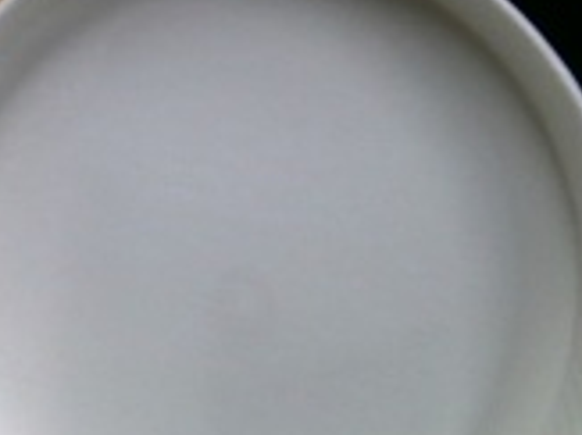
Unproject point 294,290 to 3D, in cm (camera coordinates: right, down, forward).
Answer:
(0.0, 0.7, 8.0)

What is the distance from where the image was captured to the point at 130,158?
0.079 meters

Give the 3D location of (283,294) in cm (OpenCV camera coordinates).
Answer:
(-0.1, 0.8, 8.0)

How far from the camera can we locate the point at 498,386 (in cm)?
8.0

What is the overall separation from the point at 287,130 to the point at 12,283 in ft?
0.106

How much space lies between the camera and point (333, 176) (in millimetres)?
81

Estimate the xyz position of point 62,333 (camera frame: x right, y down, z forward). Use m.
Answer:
(-0.023, 0.012, 0.077)

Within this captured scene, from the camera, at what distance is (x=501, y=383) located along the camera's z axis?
8.0cm

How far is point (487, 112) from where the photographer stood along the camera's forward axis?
81 millimetres

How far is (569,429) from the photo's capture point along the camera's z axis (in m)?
0.076

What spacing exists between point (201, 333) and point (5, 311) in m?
0.020

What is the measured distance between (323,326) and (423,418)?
13 millimetres

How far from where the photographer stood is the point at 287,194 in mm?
80

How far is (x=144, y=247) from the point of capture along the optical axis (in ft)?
0.258

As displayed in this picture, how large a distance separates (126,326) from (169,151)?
18mm

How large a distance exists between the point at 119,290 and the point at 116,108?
1.9 cm

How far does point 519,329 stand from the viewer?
0.264ft

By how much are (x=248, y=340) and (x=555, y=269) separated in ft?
0.099
